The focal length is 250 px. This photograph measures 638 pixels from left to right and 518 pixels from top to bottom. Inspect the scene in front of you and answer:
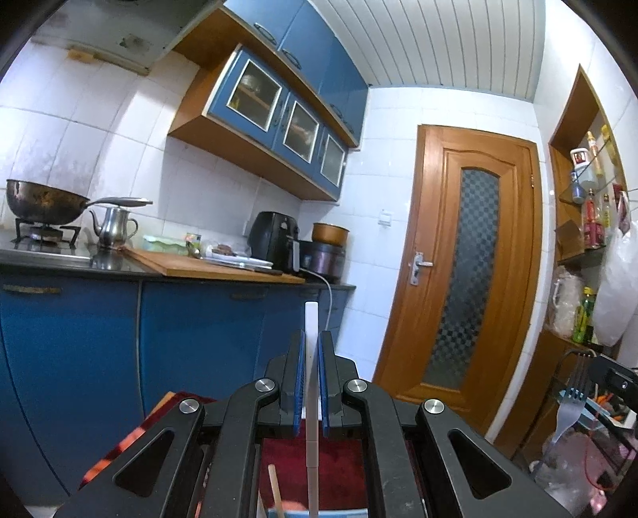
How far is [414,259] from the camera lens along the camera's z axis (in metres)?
1.267

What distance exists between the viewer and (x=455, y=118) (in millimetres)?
1224

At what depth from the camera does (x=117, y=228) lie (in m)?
0.678

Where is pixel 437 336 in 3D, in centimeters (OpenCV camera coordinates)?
(68.6, 35.2, 121.1)

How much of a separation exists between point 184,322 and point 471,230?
4.605 feet

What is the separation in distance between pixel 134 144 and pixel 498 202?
184.3 centimetres

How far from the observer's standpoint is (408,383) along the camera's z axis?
4.095 feet

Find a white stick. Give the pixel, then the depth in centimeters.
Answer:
(311, 418), 10.6 centimeters

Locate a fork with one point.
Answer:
(571, 410)

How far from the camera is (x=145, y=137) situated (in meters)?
0.739

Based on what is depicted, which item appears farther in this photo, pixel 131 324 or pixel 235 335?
pixel 235 335

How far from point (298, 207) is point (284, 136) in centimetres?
73.3

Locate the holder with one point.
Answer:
(319,513)

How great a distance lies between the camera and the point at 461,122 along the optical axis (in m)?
1.204

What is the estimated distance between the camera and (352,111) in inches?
54.29

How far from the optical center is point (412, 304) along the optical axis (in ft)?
4.163

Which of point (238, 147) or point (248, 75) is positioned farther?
point (238, 147)

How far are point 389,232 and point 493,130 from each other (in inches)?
41.74

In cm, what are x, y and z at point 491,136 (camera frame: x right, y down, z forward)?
(113.7, -87.1, 108.6)

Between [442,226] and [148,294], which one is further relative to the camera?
[442,226]
